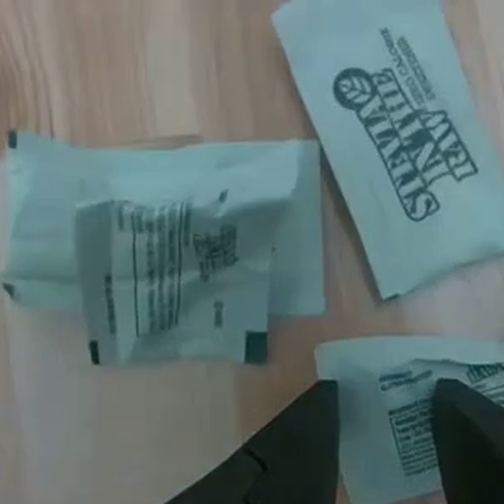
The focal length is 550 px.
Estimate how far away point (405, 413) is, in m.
0.109
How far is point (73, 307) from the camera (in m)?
0.106
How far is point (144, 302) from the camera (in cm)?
10.2
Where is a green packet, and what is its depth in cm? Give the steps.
Position in the image: (369, 49)
Edge pixels: (327, 156), (472, 99)
Size in the image = √((472 - 327)² + (156 - 99)²) = 156 px
True size ≈ 3.3 cm
Distance = focal length · true size / size in the image = 550 · 3.3 / 156 = 11.6 cm
